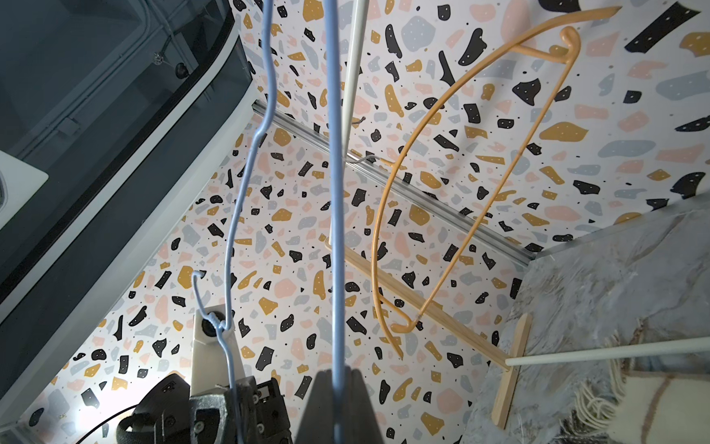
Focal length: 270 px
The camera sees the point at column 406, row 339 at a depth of 73.3 centimeters.
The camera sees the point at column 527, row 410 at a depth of 48.2 centimeters.
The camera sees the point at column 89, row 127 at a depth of 177.3 centimeters.
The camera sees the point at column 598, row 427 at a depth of 35.1 centimeters.
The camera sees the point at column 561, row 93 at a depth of 43.0 centimeters.
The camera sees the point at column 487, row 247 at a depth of 80.5 centimeters.
